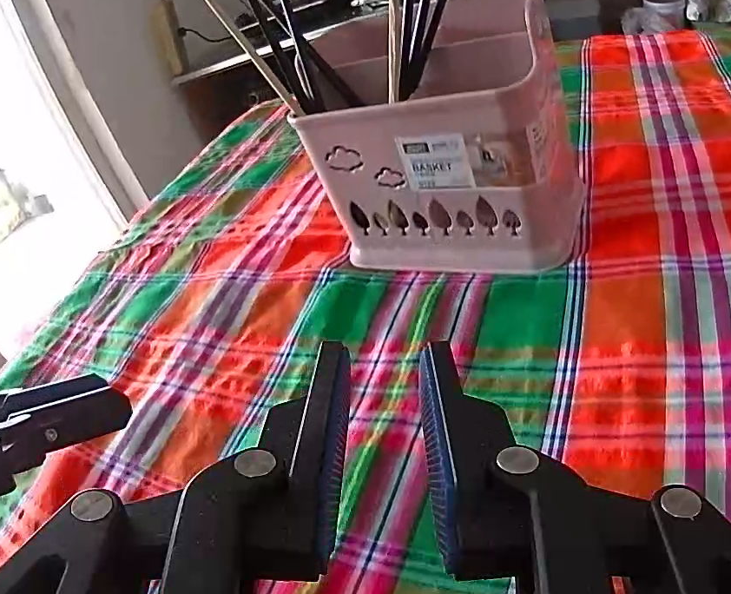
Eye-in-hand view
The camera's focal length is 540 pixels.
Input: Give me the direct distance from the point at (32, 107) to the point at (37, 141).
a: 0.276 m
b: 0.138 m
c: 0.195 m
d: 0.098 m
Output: b
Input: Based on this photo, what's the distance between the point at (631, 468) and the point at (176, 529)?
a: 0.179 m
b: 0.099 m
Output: a
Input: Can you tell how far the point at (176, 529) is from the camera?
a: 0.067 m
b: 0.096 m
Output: a
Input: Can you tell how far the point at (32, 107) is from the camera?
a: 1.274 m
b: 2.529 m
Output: a
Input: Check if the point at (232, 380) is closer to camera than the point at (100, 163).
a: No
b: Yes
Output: b
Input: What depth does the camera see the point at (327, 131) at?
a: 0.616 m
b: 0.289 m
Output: b
